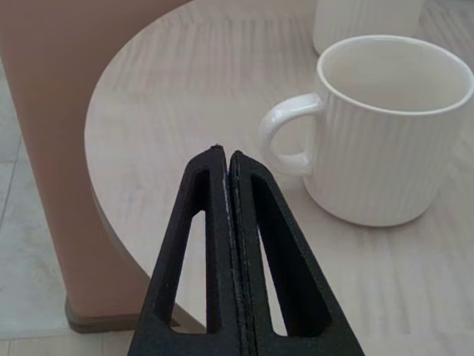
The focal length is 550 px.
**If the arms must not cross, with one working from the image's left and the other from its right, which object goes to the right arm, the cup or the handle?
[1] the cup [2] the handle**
1

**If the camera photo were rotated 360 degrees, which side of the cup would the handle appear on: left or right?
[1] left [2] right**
1

